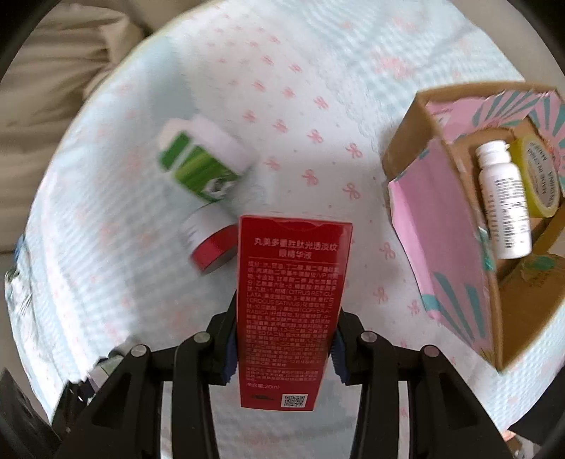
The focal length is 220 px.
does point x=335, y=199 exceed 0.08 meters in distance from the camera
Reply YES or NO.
YES.
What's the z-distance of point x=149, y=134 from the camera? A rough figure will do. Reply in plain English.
0.23 meters or so.
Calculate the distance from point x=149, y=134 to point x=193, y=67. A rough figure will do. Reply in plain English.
roughly 0.12 meters
